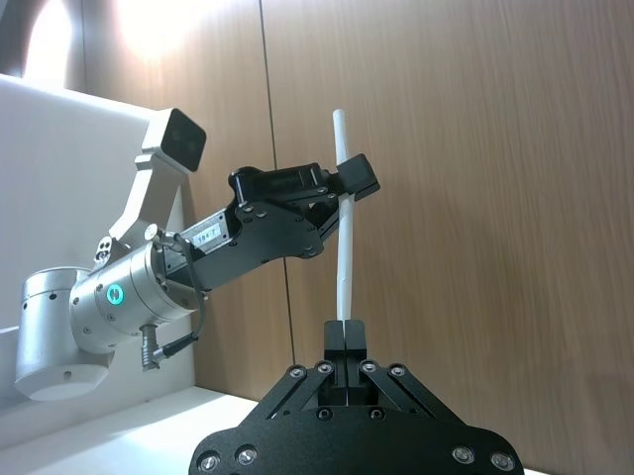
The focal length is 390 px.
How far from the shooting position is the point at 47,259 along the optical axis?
72.8 cm

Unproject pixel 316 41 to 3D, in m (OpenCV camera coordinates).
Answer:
(-0.004, -0.343, 0.675)

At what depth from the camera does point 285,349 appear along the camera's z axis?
0.76m

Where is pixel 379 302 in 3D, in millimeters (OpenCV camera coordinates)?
(96, 102, 611)

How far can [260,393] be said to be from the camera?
822 mm

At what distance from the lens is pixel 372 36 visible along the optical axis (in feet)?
1.97

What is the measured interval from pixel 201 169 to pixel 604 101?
781mm

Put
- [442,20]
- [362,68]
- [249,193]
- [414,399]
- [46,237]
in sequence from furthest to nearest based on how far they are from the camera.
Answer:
[46,237], [362,68], [442,20], [249,193], [414,399]

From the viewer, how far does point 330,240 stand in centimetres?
67.1

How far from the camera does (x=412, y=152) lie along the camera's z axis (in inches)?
22.18

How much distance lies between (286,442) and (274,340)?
0.69 m

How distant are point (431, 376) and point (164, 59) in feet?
3.26

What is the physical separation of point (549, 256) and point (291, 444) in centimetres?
43.9

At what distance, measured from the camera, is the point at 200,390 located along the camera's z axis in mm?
916

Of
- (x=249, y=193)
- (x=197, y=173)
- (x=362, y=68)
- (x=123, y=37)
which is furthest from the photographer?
(x=123, y=37)

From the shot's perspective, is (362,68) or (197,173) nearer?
(362,68)

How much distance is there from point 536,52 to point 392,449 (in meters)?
0.50

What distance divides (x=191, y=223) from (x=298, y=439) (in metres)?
0.92

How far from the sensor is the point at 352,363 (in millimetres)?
161

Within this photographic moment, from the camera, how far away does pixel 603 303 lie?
1.369ft

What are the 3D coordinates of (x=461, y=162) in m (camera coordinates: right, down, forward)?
(0.189, -0.099, 0.516)

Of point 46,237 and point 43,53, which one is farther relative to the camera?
point 43,53
